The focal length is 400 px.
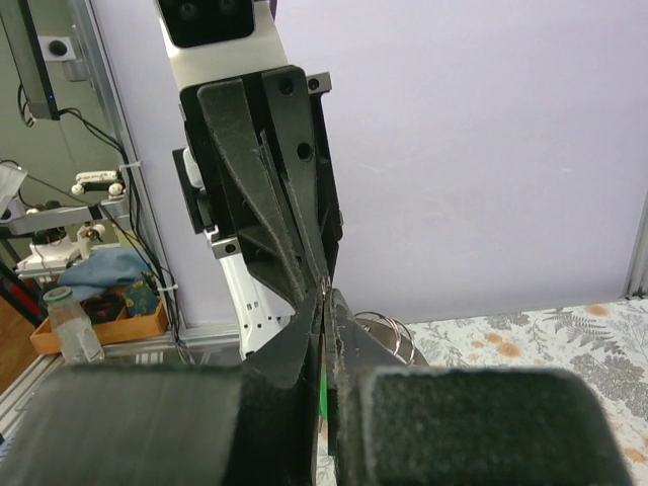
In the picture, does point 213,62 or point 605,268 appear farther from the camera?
point 605,268

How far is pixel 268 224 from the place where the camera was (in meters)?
0.176

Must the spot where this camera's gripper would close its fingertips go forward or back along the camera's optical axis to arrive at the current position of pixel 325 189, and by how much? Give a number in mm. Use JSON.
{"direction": "forward", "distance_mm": 78}

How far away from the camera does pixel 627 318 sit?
767 mm

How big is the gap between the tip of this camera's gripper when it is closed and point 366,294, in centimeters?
73.4

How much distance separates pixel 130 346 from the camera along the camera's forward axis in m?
0.841

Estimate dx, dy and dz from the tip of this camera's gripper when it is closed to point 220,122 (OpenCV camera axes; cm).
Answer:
(-4.9, -7.6, 3.3)

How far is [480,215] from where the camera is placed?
80.7cm

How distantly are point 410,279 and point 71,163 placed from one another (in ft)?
6.783

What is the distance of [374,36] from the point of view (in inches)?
26.30

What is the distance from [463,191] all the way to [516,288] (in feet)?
0.884

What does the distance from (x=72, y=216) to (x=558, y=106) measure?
3.057 ft

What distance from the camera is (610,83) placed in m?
0.710

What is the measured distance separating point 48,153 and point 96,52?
1.836m

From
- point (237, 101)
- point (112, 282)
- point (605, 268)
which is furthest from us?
point (112, 282)

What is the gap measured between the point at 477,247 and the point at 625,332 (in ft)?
1.002

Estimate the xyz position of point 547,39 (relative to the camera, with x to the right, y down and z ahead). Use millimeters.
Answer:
(380, -359, 678)

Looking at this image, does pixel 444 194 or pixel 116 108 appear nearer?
pixel 116 108

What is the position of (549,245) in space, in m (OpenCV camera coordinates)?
(0.473, -0.004, 0.840)

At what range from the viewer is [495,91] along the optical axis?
0.711 meters

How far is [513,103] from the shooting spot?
2.362 feet

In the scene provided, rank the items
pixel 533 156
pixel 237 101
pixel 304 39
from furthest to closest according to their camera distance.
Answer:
pixel 533 156 → pixel 304 39 → pixel 237 101

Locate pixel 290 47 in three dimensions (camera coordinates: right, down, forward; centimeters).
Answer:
(-6.4, -34.2, 67.2)

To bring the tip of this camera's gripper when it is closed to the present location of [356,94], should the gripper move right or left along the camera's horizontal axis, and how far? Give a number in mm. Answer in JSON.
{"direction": "right", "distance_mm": 53}

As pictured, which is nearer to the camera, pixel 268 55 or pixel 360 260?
pixel 268 55

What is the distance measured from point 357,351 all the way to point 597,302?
1021mm

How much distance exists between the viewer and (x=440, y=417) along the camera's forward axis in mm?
32
